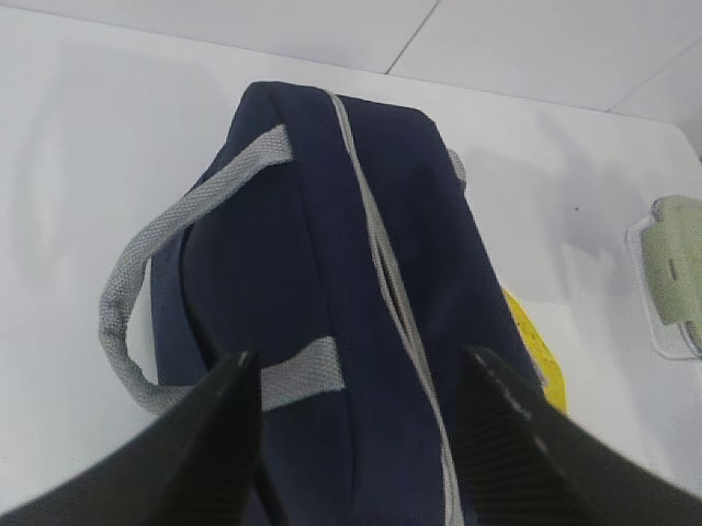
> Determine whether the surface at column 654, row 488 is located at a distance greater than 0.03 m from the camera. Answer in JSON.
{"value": true}
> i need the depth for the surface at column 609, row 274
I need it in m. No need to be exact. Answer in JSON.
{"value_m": 0.66}
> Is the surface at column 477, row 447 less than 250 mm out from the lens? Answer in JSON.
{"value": true}
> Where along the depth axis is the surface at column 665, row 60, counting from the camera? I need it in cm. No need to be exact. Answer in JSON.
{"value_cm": 71}
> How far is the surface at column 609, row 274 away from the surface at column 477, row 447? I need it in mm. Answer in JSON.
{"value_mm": 631}
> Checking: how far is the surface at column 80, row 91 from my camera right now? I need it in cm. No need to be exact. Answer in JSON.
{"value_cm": 45}
